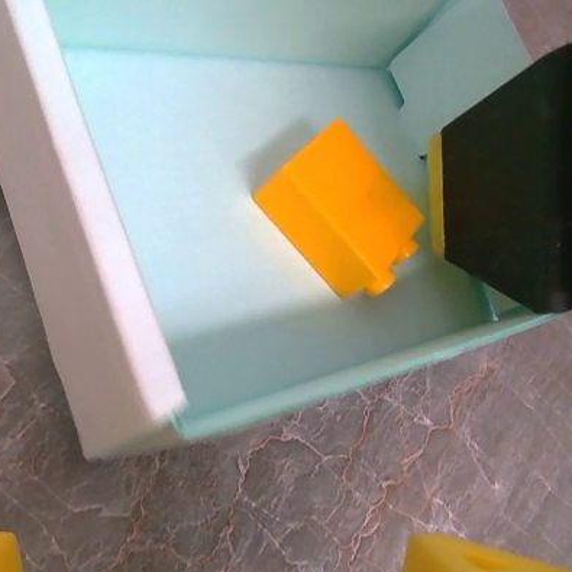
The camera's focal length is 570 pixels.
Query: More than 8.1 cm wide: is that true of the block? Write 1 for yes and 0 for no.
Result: 0
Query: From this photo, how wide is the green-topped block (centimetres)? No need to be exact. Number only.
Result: not in view
